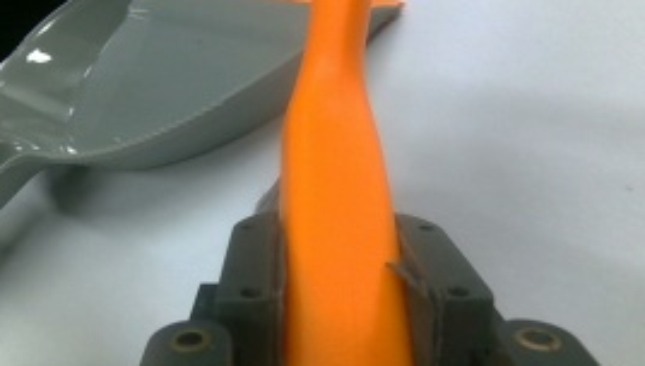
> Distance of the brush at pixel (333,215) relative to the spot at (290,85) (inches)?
4.9 inches
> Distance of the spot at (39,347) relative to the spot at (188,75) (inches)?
5.5 inches
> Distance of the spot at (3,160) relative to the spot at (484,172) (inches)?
7.1 inches
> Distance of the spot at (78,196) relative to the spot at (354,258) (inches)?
7.1 inches
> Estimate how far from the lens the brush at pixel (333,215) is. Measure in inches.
3.5 inches
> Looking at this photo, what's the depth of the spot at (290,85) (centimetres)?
20.3 centimetres
